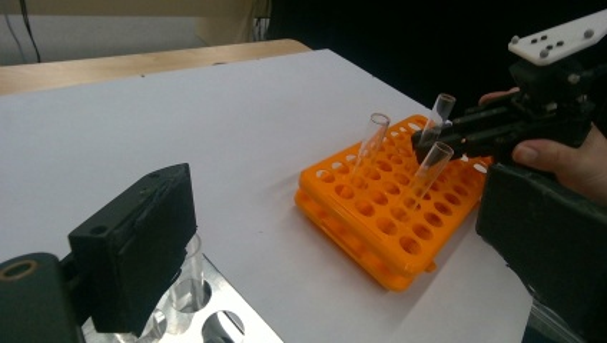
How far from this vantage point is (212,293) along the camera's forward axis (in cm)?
22.1

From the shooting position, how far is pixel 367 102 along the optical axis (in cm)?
51.9

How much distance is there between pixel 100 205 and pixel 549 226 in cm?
28.8

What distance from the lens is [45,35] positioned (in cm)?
165.3

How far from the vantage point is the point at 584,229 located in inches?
2.48

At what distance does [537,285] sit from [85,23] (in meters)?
2.464

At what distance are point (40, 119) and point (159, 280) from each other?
1.095 feet

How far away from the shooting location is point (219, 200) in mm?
289

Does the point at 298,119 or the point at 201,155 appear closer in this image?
the point at 201,155

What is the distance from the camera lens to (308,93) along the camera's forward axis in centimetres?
49.1

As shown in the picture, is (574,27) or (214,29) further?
(214,29)

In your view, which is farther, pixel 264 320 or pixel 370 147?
pixel 370 147

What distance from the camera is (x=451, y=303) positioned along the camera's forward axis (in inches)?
10.52

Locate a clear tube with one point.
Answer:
(186, 280)

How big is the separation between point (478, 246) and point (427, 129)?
0.473ft

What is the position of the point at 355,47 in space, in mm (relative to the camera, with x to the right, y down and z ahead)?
(224, -532, 1331)

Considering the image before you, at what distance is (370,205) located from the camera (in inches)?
10.36

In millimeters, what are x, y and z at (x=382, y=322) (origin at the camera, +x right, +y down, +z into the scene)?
(61, 117, 239)
